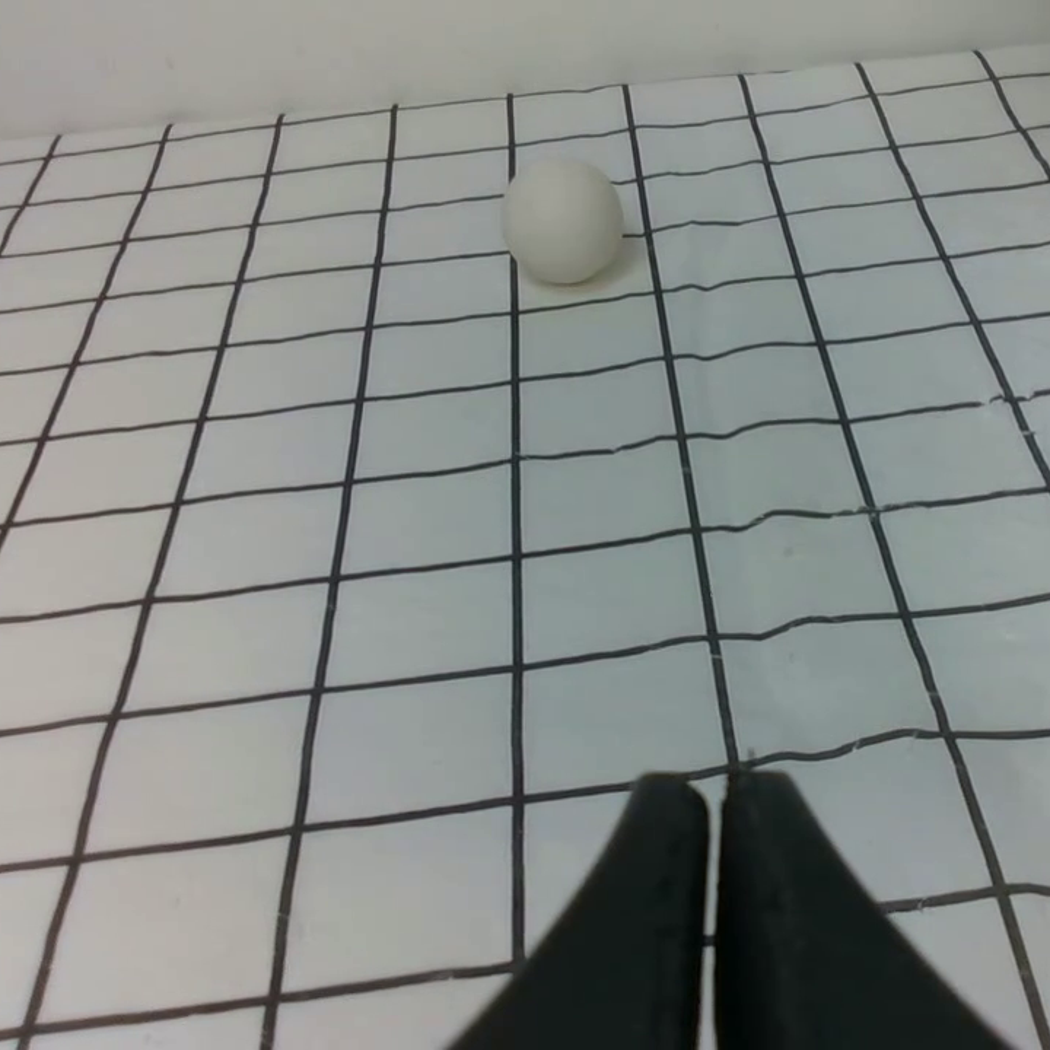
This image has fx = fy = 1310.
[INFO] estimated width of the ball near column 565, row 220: 4.0 cm.
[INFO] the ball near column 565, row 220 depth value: 42.2 cm.
